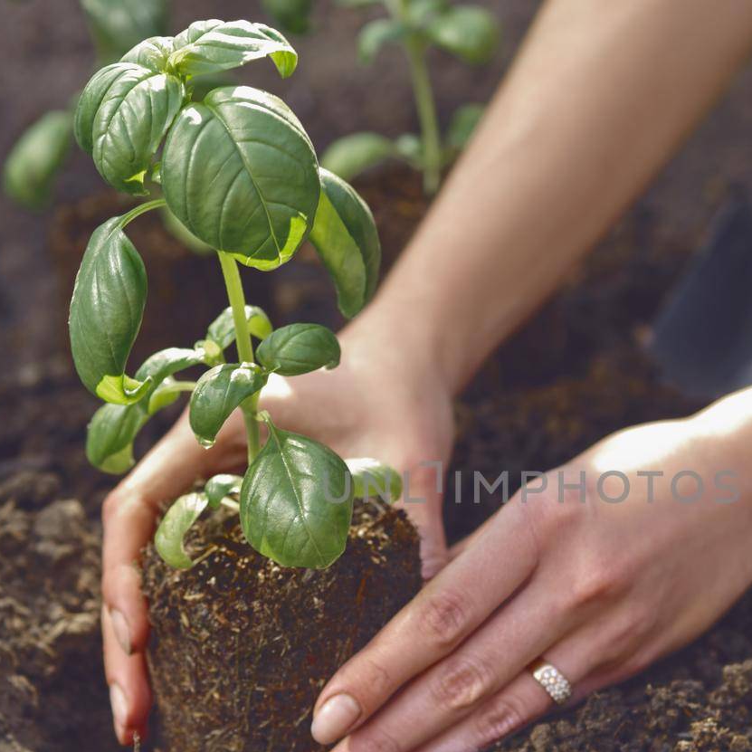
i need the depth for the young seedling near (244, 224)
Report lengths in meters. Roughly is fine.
0.48 m
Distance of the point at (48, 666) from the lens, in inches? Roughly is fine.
24 in
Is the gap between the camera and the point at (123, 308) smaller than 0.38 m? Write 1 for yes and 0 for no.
0
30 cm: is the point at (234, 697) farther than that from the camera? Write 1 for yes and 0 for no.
1
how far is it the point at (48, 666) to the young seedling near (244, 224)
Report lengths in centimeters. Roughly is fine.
21 cm
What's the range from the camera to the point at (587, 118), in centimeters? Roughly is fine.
70 cm
